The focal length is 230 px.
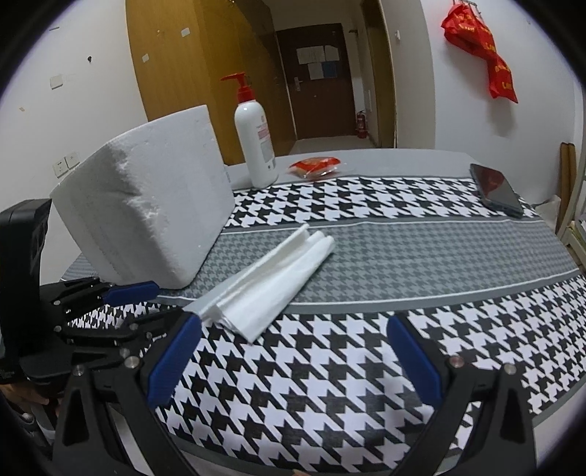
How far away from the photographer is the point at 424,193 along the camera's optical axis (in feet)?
0.90

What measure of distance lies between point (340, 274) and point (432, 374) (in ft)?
0.45

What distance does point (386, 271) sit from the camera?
0.609 ft

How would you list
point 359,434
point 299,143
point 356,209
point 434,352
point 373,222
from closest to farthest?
point 434,352, point 359,434, point 373,222, point 356,209, point 299,143

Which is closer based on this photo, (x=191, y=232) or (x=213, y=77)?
(x=191, y=232)

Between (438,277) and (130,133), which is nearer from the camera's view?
(130,133)

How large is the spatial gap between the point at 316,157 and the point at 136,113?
5.073 feet

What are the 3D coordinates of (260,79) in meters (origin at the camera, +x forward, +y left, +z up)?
(1.856, 0.345, 1.799)

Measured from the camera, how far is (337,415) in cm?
10.6

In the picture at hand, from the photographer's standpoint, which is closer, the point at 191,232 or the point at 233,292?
the point at 233,292

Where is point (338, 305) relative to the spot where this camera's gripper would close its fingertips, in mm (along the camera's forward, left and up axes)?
(40, -34, -8)

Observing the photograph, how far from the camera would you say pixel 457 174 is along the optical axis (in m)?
0.31

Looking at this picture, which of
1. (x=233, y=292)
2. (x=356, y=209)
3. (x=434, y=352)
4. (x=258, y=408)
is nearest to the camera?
(x=434, y=352)

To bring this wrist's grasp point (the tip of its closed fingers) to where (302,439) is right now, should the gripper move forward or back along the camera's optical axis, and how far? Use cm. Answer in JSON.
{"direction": "back", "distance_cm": 3.2}

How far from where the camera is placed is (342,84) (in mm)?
2807

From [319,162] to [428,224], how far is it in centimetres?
19.7

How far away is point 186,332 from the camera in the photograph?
3.63 inches

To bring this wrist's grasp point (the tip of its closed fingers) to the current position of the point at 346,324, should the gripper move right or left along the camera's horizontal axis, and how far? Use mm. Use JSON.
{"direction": "right", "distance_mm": 38}

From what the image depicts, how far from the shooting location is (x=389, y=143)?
2359 millimetres

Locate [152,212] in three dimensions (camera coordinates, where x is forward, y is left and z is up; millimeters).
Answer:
(165, 123, 32)

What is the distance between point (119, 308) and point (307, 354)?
22.9 centimetres

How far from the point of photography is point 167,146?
0.17 metres

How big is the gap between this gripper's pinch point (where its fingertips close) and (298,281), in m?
0.05

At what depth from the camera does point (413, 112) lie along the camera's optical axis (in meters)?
1.19

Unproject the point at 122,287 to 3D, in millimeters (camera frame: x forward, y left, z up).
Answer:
(163, 160, -36)

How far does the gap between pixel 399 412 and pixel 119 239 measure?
26.8cm

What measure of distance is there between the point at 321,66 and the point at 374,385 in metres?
3.92
